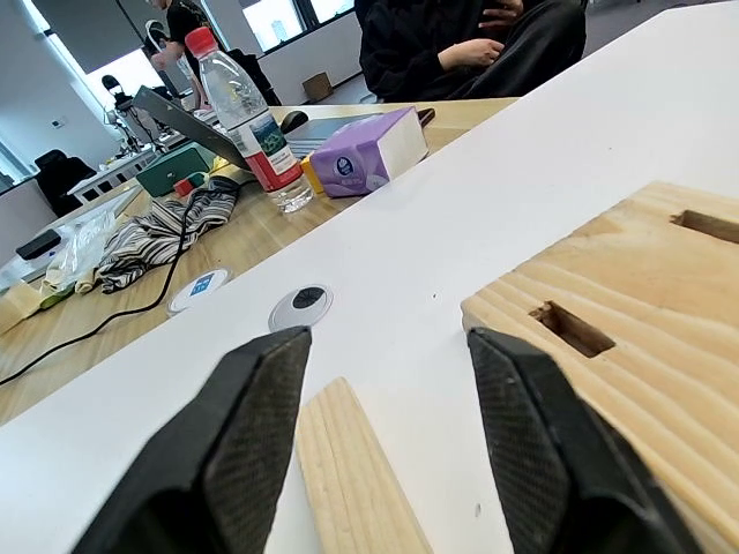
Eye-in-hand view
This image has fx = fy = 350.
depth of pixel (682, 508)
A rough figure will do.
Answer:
Approximately 87 millimetres.
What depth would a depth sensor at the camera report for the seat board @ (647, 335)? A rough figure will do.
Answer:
Depth: 125 millimetres.
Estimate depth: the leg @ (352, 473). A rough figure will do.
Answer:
Roughly 151 millimetres from the viewpoint.
